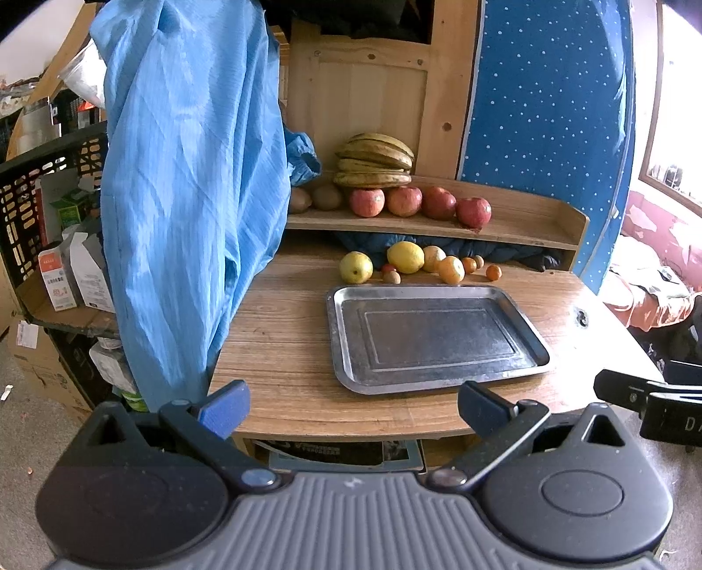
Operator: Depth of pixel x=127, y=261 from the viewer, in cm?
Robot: 27.9
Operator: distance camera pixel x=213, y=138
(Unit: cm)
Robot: 30.3
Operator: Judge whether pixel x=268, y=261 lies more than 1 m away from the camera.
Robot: no
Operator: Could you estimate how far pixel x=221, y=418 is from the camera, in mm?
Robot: 104
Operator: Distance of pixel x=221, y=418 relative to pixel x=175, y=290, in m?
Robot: 0.272
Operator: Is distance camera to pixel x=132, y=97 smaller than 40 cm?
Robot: yes
